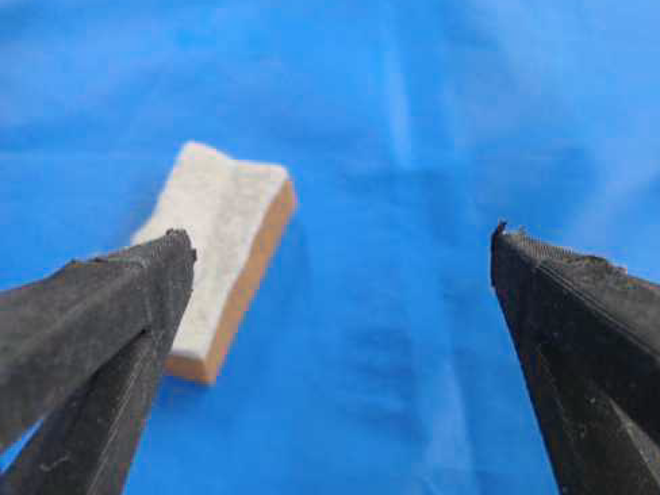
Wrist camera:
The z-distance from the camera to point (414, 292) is 395mm.
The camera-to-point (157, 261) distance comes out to 143mm.
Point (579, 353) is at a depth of 120mm.
